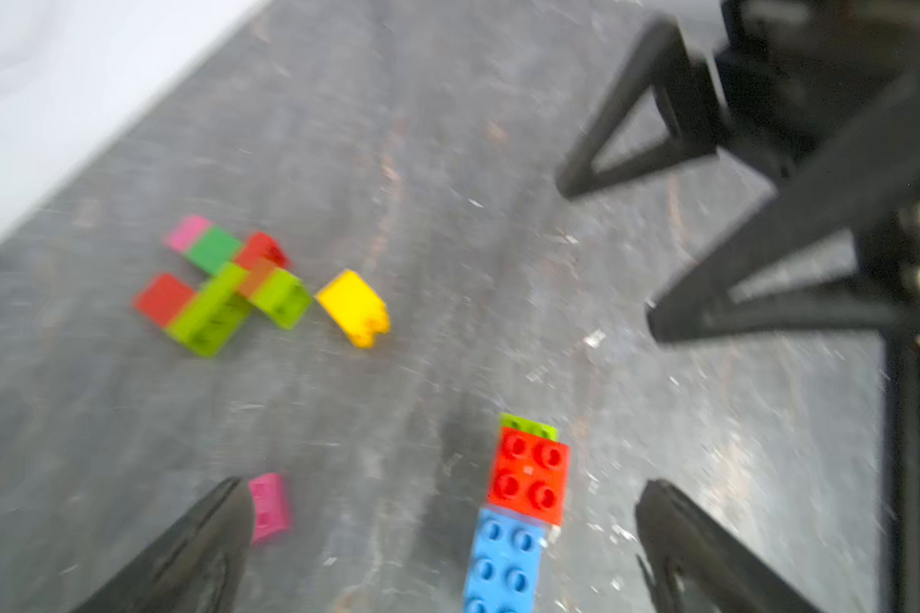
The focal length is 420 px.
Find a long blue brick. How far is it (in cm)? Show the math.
Position in the image: (501, 577)
Edge pixels: (468, 571), (537, 582)
Size in pixels = √((537 − 468)² + (582 − 571)²) = 70 px
True size ≈ 3.3 cm
Depth = focal length × true size / size in pixels = 420 × 3.3 / 70 = 19.8 cm
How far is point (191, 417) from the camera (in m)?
0.306
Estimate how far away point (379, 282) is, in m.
0.350
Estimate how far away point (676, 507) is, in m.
0.082
